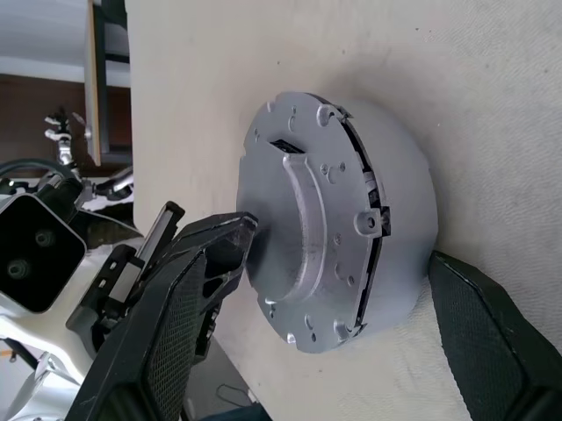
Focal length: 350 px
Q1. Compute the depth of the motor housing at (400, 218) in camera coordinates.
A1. Close to 90 millimetres.

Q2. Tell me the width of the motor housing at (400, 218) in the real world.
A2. Approximately 61 millimetres.

